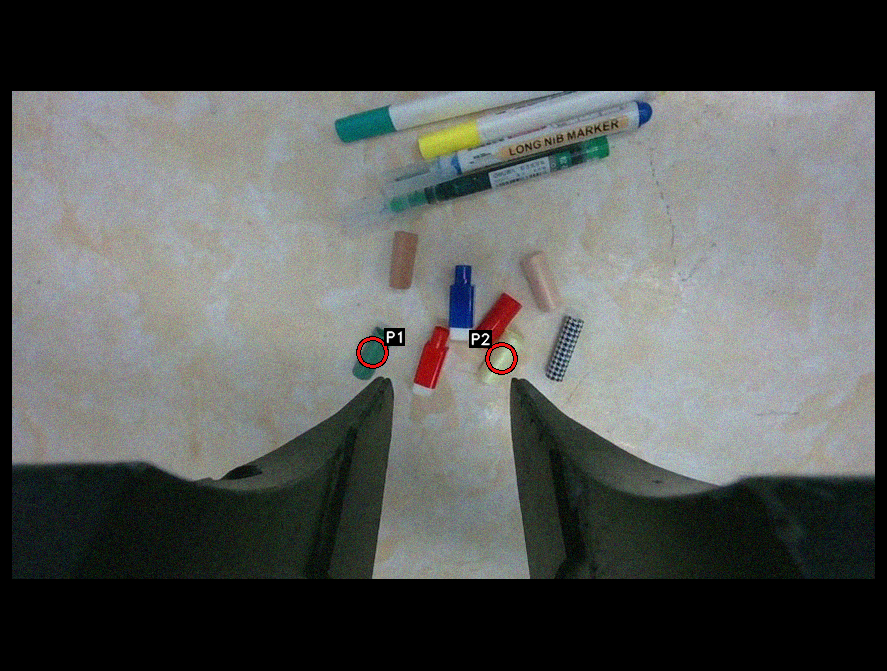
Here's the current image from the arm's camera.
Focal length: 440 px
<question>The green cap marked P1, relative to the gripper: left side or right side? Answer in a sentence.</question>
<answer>To grasp the green cap marked P1, the jaws have to slide left.</answer>
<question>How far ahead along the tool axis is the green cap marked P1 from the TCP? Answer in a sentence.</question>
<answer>To be level with the green cap marked P1, the gripper must still advance 0.072 m.</answer>
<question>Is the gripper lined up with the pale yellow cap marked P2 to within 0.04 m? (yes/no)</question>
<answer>no</answer>
